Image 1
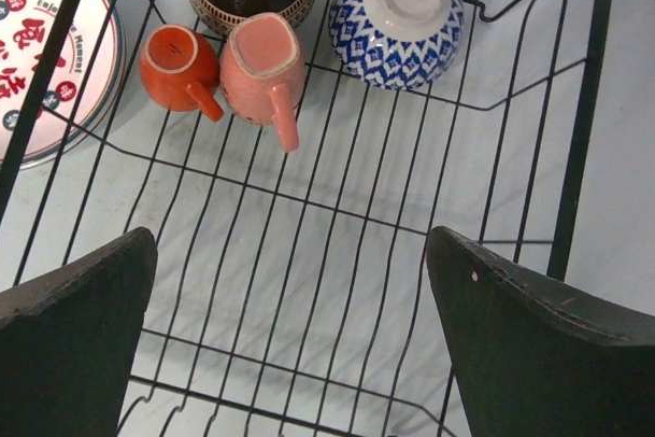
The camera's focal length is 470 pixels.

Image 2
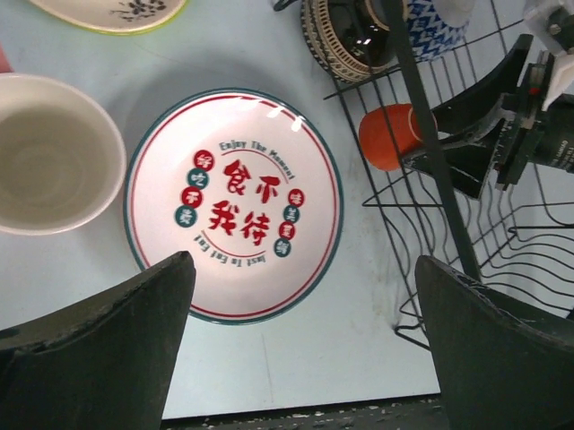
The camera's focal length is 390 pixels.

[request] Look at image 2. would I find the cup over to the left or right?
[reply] left
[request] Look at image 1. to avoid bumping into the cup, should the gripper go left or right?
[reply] right
